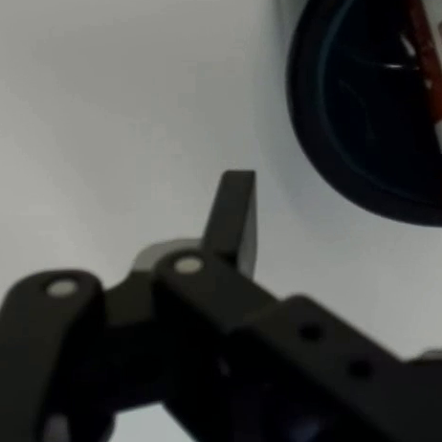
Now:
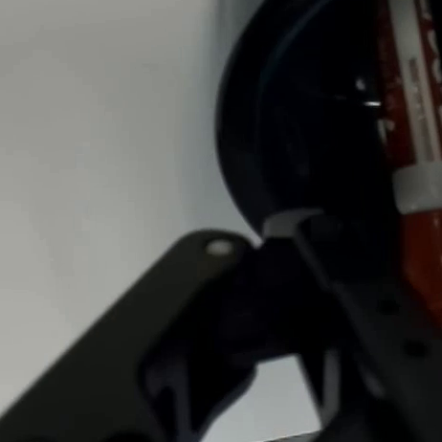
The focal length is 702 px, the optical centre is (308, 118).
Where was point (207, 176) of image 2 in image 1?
[287, 152]
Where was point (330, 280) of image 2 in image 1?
on the gripper
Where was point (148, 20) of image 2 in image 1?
[214, 24]
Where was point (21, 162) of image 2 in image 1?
[127, 164]
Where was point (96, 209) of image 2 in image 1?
[196, 196]
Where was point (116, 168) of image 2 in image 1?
[207, 158]
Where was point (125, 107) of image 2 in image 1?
[207, 103]
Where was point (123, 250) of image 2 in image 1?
hidden
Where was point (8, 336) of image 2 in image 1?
hidden
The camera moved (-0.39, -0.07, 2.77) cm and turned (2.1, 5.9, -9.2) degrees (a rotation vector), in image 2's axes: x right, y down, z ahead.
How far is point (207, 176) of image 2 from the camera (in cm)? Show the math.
Same point in image 1: (287, 152)
Lens distortion: small
With the camera's turn undone = (287, 152) rotated by (-2.1, -5.9, 9.2) degrees = (207, 168)
Shift in y = 168 − 176 = -8 px, too small to triangulate
Depth ≈ 26.6 cm
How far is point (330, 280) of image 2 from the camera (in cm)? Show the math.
Same point in image 1: it moves with the camera, so can't triangulate
Depth ≈ 10.5 cm
